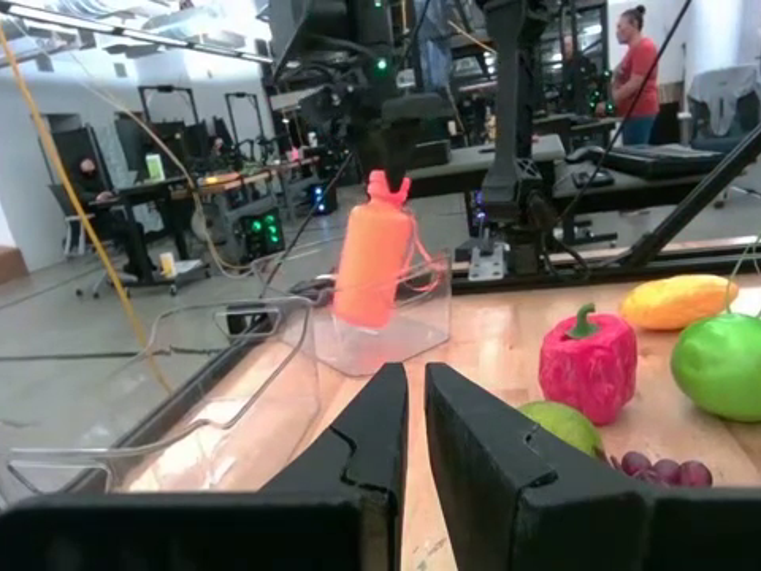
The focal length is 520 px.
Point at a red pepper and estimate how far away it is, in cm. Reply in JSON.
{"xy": [588, 348], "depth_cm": 38.3}
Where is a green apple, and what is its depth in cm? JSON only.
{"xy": [739, 365], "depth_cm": 35.4}
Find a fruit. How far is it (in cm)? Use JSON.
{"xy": [560, 419], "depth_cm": 31.5}
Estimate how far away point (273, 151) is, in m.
5.31
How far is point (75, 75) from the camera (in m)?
5.21
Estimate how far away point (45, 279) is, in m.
5.26
